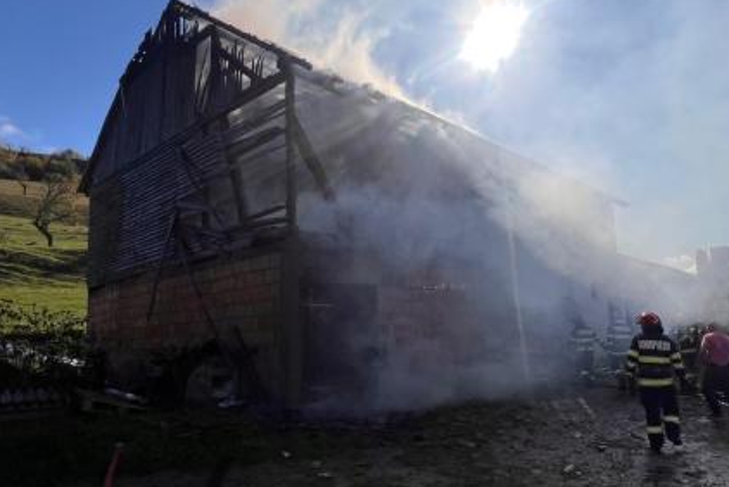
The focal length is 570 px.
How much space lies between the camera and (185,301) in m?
10.6

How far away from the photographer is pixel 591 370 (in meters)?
11.3

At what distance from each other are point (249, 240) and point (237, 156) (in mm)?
1696

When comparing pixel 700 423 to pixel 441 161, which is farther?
pixel 441 161

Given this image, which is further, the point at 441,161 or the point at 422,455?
the point at 441,161

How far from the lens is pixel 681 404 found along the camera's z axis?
29.2 feet

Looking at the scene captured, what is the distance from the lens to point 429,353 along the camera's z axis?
33.3 ft

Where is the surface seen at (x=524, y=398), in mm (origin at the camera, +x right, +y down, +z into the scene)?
(2749, 2640, 9423)

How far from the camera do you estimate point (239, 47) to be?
10.9 meters

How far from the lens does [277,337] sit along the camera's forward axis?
822cm

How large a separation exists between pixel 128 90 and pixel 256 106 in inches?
242

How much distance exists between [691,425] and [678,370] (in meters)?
1.24

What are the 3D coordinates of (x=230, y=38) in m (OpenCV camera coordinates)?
(-2.46, -3.85, 11.16)

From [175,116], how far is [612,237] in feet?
43.8

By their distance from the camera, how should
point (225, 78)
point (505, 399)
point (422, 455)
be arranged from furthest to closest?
point (225, 78) > point (505, 399) > point (422, 455)

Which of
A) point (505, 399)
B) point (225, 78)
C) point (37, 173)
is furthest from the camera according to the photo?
point (37, 173)

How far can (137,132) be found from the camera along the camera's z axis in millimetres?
13865

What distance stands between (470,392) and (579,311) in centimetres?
603

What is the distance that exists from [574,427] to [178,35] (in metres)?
11.2

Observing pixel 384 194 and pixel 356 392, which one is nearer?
pixel 356 392

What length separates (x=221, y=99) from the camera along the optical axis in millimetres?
11031

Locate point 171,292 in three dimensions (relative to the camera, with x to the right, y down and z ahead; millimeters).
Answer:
(-3552, 934, 11093)

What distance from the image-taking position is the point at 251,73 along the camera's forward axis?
10358 millimetres
